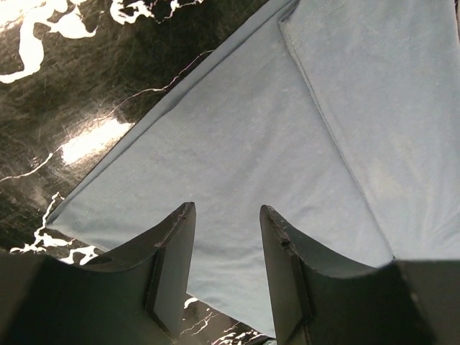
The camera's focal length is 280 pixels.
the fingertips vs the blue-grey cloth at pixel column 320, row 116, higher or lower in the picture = lower
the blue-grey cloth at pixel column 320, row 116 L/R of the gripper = right
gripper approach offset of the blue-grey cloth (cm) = 11.5
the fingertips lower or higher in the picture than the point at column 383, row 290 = higher
